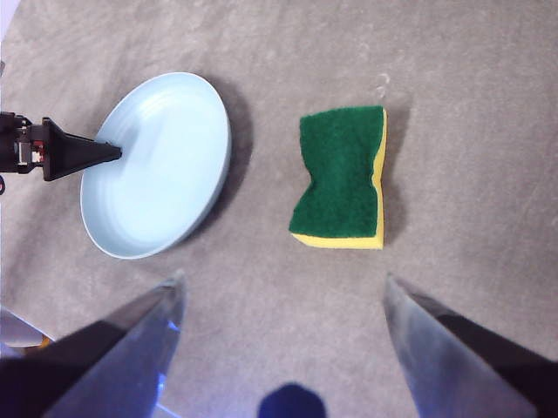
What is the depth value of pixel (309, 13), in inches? 15.2 in.
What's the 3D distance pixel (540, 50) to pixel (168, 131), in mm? 342 mm.
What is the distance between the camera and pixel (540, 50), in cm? 27.2 cm.
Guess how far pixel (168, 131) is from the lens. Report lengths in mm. 428 mm.
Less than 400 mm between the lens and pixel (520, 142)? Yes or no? Yes.
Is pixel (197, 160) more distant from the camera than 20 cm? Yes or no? Yes.
